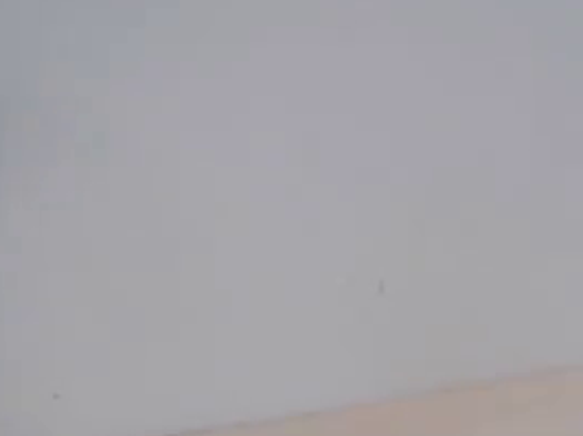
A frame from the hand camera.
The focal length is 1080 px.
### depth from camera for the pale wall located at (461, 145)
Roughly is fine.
0.62 m

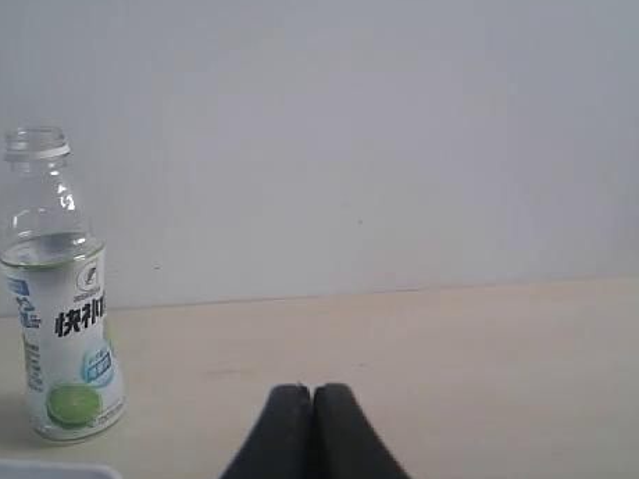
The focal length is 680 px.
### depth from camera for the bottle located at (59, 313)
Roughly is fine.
0.47 m

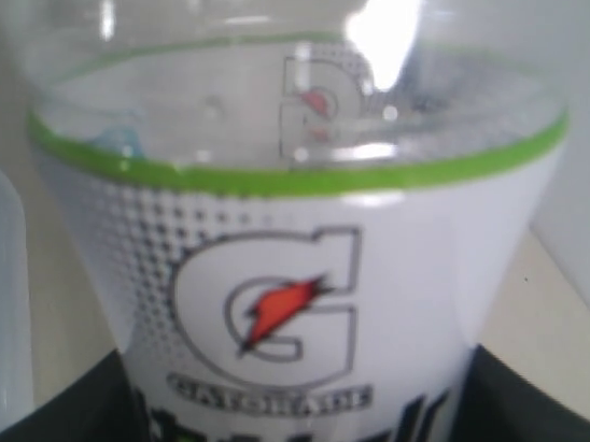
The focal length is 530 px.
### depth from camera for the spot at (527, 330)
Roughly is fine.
0.28 m

